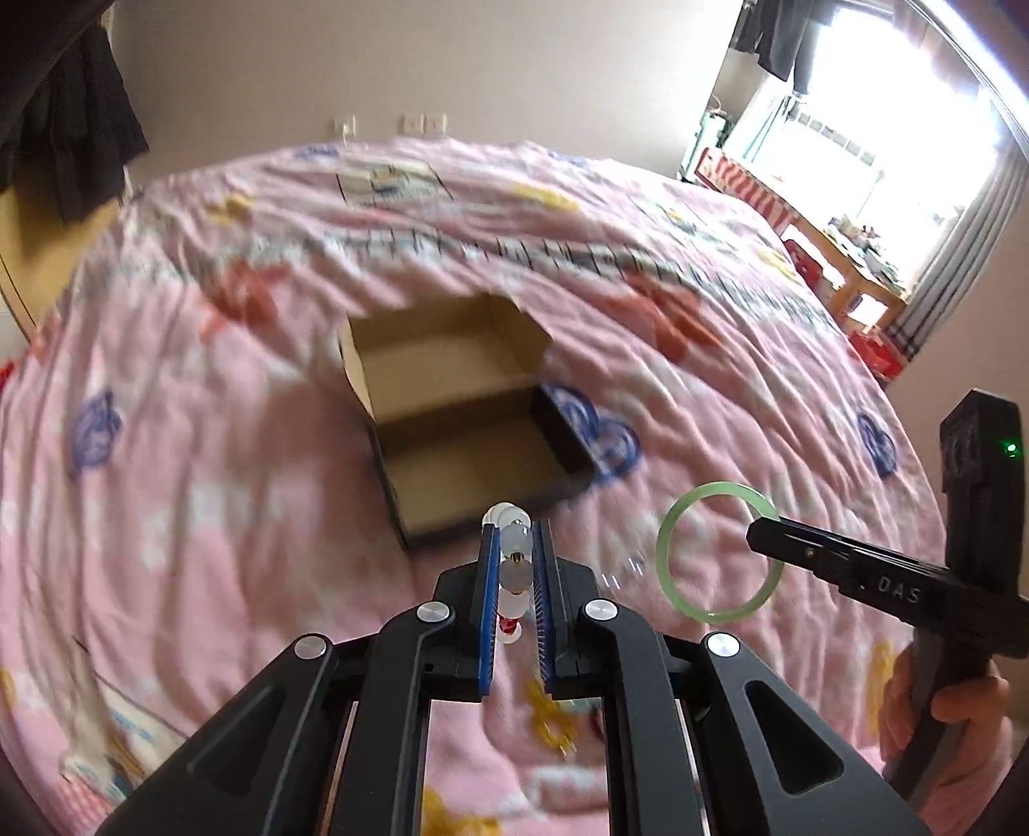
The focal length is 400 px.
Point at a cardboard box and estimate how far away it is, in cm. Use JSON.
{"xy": [466, 431], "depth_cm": 33.9}
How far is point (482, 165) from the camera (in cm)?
61.9
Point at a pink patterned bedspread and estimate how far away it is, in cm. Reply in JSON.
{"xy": [194, 509], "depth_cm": 24.7}
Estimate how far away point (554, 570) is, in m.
0.090
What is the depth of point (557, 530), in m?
0.305
